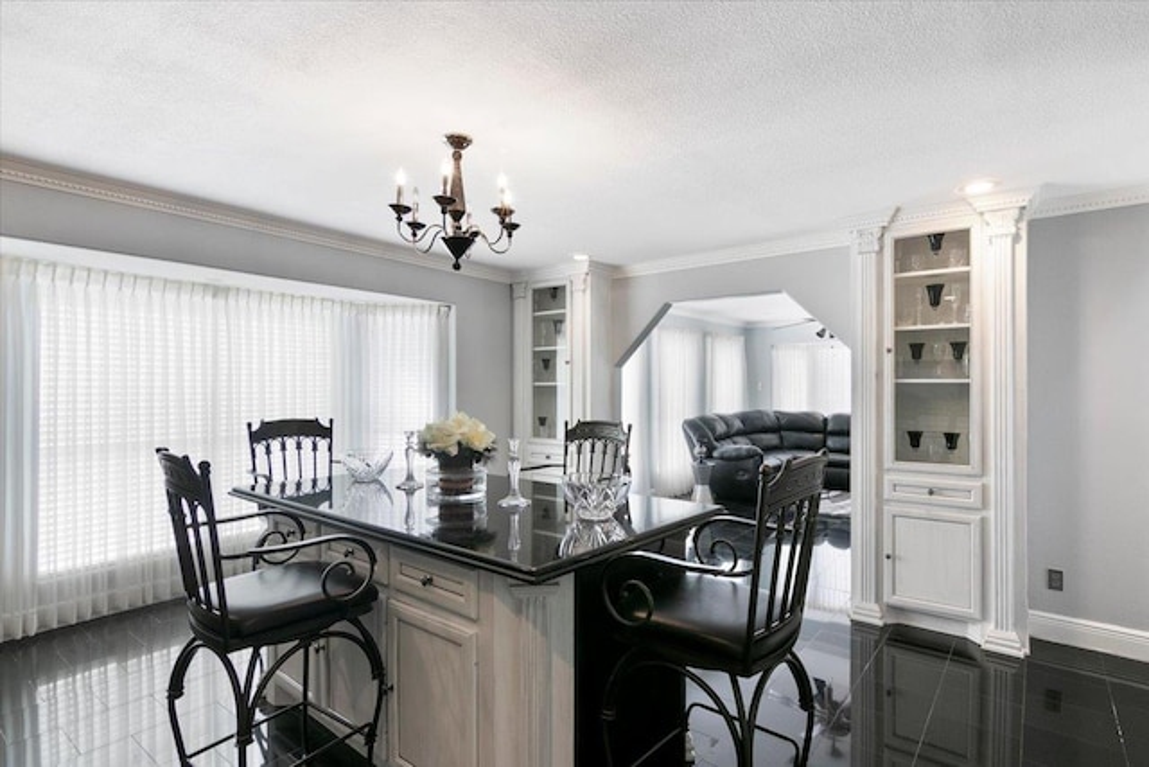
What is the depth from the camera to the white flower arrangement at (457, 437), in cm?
245.5
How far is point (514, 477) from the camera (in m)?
2.49
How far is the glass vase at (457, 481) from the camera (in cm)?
248.8
